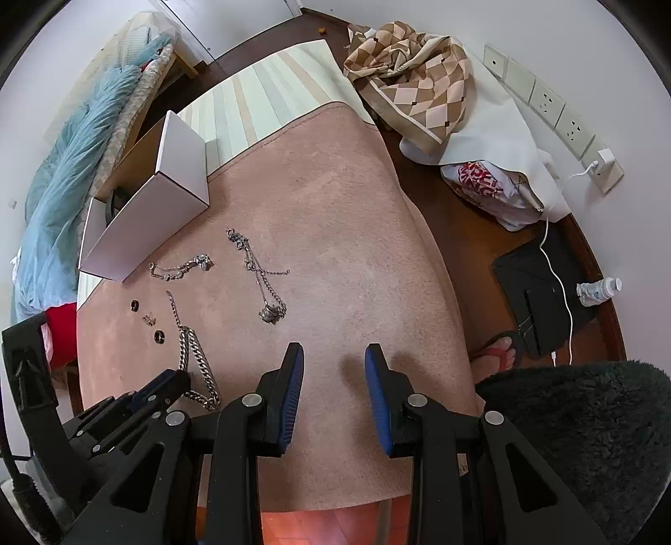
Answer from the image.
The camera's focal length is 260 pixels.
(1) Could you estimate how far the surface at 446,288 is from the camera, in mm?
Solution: about 166mm
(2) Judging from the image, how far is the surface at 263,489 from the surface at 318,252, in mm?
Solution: about 189mm
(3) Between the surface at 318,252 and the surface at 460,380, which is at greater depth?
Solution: the surface at 318,252
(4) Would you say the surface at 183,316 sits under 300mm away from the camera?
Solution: yes
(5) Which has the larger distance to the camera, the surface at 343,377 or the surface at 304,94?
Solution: the surface at 304,94
